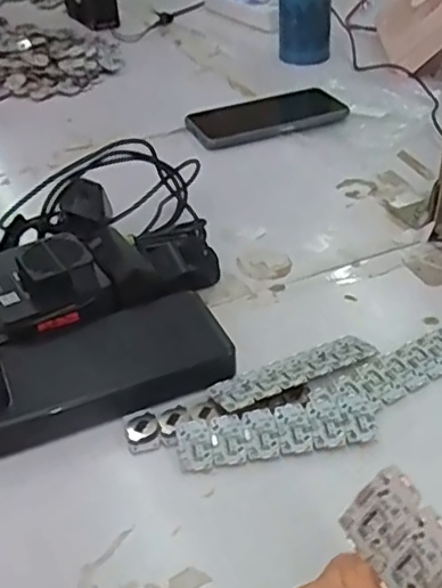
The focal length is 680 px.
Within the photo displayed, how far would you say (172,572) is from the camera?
1.022 ft

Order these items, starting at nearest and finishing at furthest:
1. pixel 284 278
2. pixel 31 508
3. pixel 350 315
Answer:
pixel 31 508 → pixel 350 315 → pixel 284 278

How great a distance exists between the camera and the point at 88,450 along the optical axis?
37.5 cm

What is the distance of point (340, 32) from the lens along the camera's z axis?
36.00 inches

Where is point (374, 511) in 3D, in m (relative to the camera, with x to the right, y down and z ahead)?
(0.050, 0.071, 0.218)

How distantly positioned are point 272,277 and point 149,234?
0.10 metres

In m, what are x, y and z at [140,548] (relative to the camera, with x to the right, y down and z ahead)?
(-0.038, 0.121, 0.322)

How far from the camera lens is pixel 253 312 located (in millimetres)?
463

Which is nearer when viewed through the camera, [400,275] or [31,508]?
[31,508]

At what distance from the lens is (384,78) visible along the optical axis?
82.5 cm

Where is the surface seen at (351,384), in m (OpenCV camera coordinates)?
(0.076, 0.053, 0.394)

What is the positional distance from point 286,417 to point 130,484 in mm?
91

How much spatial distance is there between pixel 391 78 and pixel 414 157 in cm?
19.4

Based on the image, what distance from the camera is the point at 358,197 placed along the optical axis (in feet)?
2.01

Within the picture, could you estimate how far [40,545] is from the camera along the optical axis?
330mm

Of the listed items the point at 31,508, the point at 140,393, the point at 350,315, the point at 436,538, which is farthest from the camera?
the point at 350,315

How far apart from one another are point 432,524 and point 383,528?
17 millimetres

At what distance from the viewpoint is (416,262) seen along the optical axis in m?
0.51

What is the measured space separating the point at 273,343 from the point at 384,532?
22.0 cm

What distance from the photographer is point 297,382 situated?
1.292ft

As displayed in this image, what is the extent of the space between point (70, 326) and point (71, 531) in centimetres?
13.6

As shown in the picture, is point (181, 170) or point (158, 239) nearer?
point (158, 239)
